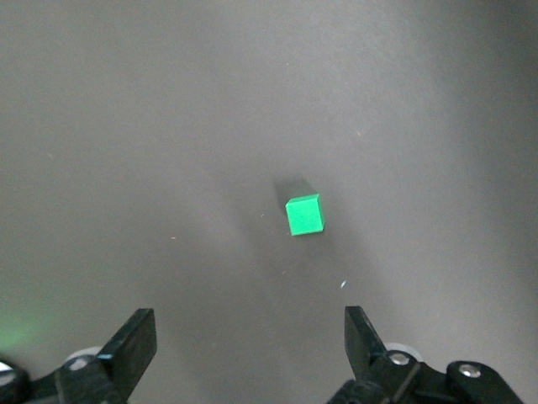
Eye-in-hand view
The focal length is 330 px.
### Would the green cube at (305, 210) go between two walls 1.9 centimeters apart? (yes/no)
No

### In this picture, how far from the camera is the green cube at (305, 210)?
~35.5 centimeters

